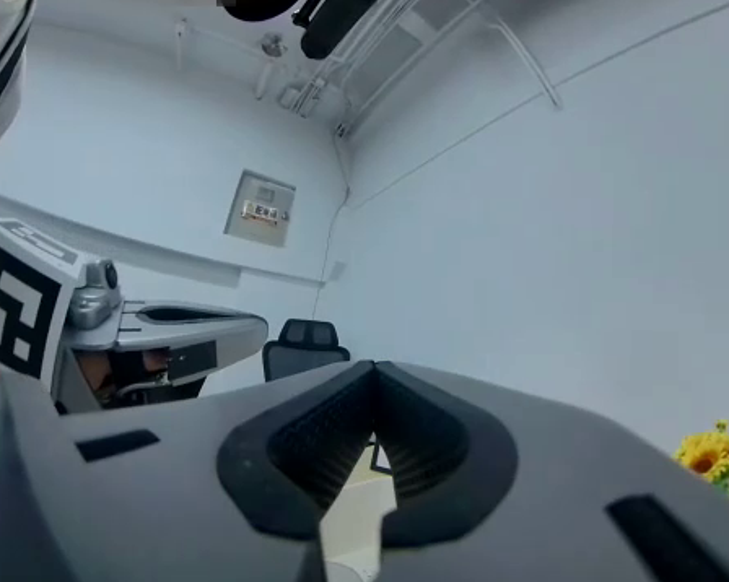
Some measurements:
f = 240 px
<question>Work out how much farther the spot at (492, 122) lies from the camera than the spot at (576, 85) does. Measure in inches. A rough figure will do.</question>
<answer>14 inches</answer>
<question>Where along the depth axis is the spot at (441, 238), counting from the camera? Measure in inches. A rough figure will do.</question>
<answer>47 inches</answer>
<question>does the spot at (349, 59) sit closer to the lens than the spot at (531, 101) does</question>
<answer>no</answer>
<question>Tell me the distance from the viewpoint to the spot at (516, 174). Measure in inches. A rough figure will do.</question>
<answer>34 inches</answer>
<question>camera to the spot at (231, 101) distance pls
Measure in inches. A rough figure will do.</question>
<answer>63 inches</answer>
